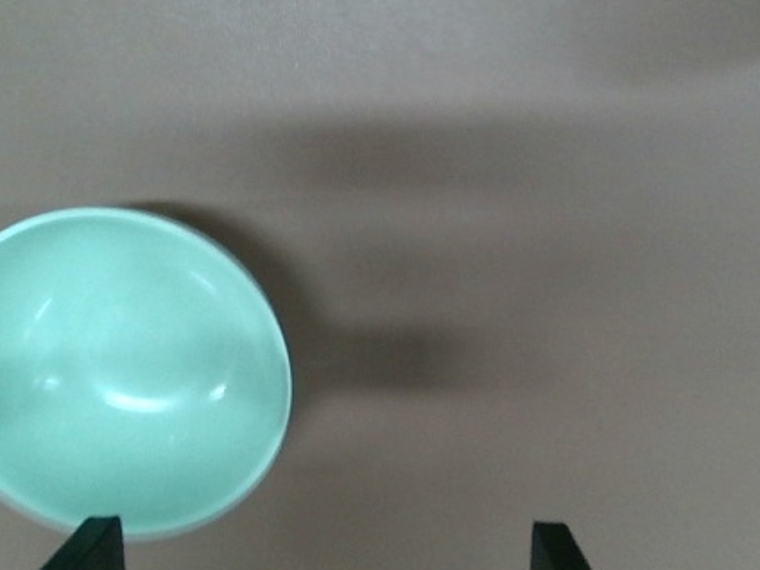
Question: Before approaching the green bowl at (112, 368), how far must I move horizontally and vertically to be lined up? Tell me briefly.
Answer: 108 millimetres to the left and 5 millimetres up, then it's aligned.

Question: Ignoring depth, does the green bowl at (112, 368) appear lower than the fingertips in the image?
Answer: No.

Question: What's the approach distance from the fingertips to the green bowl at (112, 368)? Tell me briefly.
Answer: That'd be 149 millimetres.

